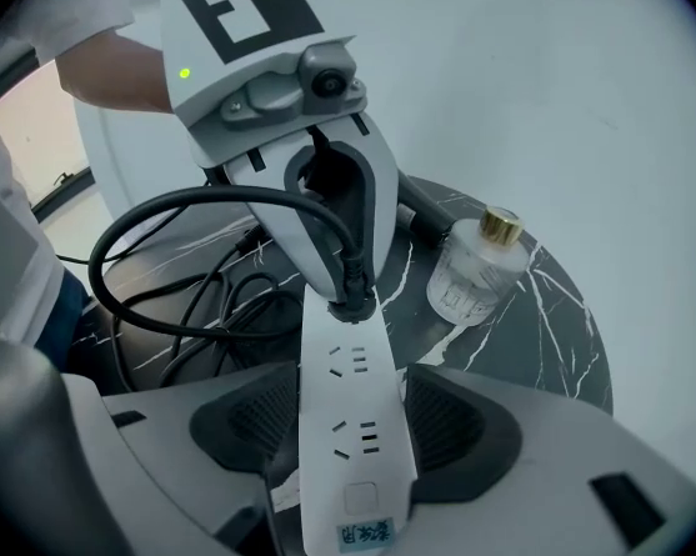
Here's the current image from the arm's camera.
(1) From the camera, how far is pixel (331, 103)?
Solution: 76 mm
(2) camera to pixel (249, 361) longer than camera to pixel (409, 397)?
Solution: Yes
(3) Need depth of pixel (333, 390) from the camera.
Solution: 92 mm
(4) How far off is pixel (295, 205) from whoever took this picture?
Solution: 79 mm
